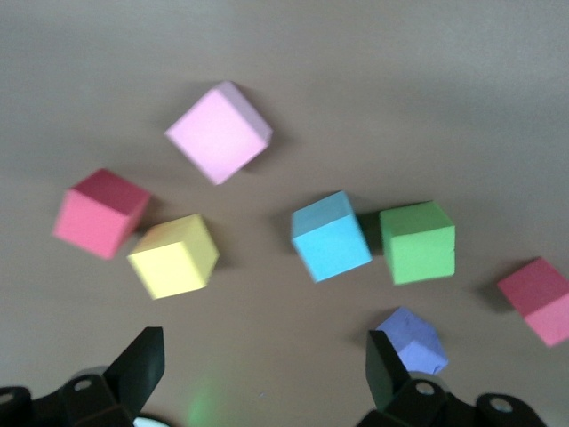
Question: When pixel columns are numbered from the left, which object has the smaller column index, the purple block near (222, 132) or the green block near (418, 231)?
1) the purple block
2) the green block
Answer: 1) the purple block

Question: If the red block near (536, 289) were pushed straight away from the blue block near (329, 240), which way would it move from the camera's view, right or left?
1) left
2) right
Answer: 2) right

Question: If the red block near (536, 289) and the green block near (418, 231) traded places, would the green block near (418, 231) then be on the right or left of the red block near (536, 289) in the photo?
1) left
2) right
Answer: 2) right

